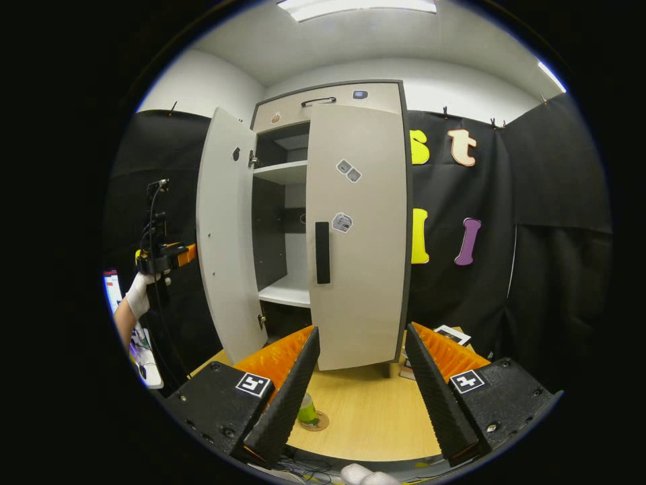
**Question:** Let me know the depth of point <241, 124>.
**Answer:** 0.517 m

**Question:** With point <385, 215> as zero, what's the depth of the shelf at pixel <284, 172>?
**Answer:** 0.136 m

**Question:** How distant is the shelf at pixel <284, 172> from the cabinet floor at pixel <287, 293>?
**Answer:** 0.467 m

**Question:** i need the depth for the cabinet floor at pixel <287, 293>
**Answer:** 0.692 m

**Question:** How much more distant from the viewpoint is point <481, 294> than point <247, 227>?
**Answer:** 0.224 m

